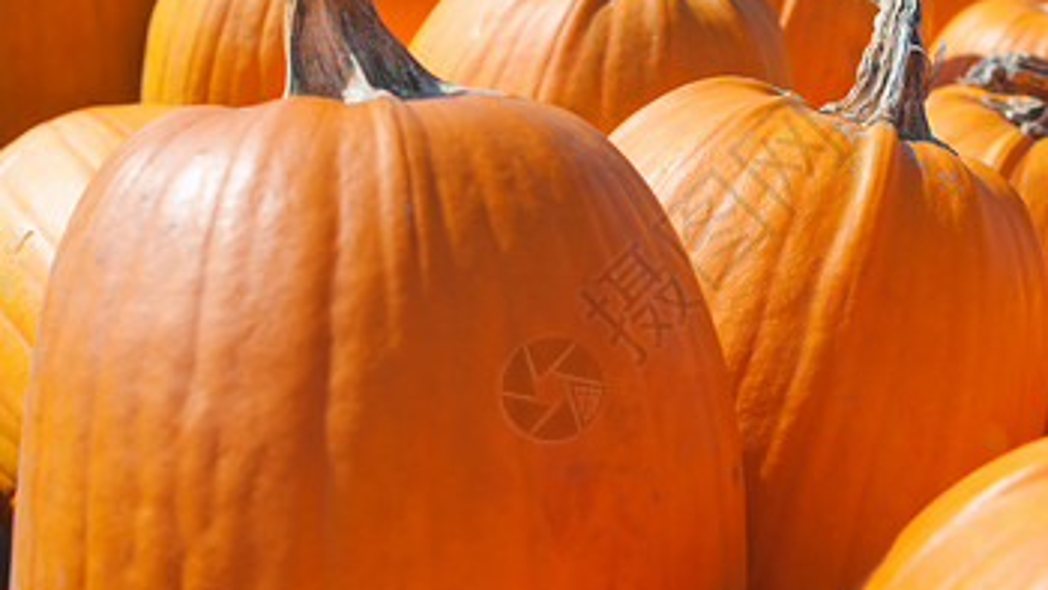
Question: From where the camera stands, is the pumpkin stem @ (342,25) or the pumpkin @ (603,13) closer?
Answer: the pumpkin stem

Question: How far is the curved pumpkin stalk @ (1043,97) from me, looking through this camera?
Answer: 46.7 in

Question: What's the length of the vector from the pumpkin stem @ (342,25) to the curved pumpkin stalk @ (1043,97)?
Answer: 19.1 in

